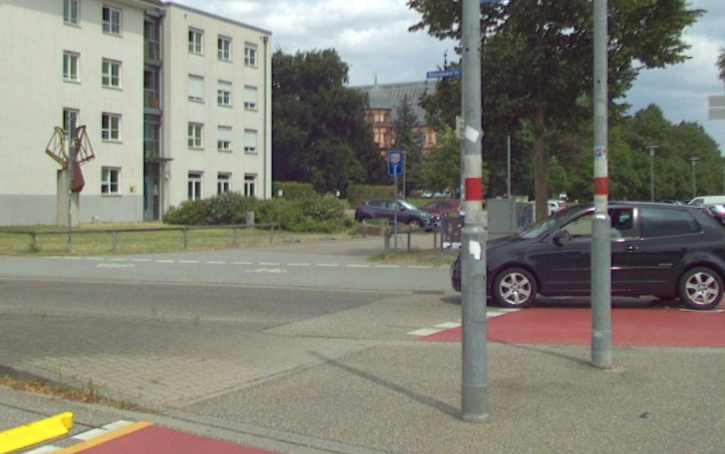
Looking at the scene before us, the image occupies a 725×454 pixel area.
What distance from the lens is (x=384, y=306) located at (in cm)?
1266

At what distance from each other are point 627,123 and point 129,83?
2978 cm

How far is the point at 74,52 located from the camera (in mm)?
41115

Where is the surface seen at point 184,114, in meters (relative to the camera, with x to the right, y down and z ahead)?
(-10.24, -6.21, 49.08)

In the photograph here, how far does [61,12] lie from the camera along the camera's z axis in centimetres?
4036

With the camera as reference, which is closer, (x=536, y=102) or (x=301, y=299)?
(x=301, y=299)

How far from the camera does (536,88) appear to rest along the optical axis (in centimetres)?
2264

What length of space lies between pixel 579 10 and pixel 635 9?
4.00 ft

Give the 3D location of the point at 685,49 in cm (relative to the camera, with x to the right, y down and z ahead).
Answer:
(782, -425, 2215)

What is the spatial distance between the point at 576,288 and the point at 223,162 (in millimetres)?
42059

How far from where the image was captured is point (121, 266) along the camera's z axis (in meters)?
20.4

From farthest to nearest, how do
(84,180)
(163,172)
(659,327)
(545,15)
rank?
(163,172), (84,180), (545,15), (659,327)

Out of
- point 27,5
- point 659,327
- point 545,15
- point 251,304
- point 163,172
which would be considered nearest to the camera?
point 659,327

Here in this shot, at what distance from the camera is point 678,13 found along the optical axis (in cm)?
2139

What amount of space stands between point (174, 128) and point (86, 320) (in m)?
39.0

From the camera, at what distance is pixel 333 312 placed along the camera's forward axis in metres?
12.0

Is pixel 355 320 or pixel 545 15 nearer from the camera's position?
pixel 355 320

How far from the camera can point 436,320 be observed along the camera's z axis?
10996 mm

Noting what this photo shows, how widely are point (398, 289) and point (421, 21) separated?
9064mm

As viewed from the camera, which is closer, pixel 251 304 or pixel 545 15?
pixel 251 304

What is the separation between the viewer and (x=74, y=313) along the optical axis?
11312 mm

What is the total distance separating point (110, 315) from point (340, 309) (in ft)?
10.4

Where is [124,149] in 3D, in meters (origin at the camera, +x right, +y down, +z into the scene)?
(-12.45, -3.88, 44.52)
